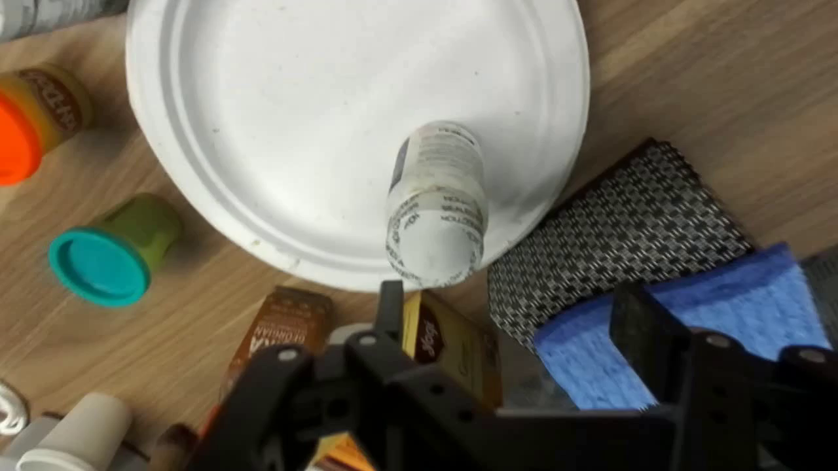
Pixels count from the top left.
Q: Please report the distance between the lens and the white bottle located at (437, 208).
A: about 18.6 cm
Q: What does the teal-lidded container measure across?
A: about 4.7 cm
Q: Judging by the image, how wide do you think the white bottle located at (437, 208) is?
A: about 4.1 cm
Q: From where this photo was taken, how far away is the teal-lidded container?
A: about 25.2 cm
